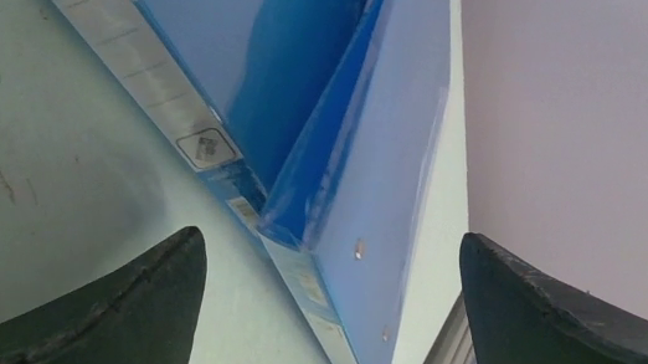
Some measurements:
What's the range from the camera to the blue plastic folder at x=338, y=221? I need it in cm. Roughly is fine. Leave out the unit.
15
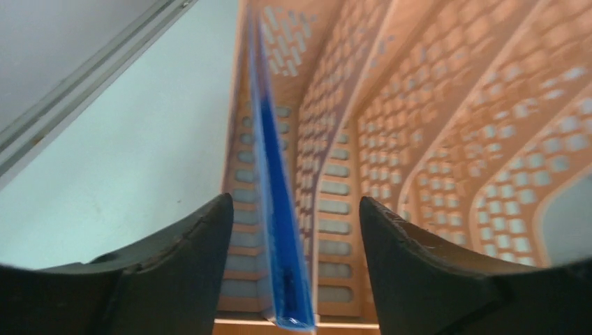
What's the range from the camera to the blue plastic folder at x=284, y=289? I need it in cm. Roughly is fine. Leave out the unit.
15
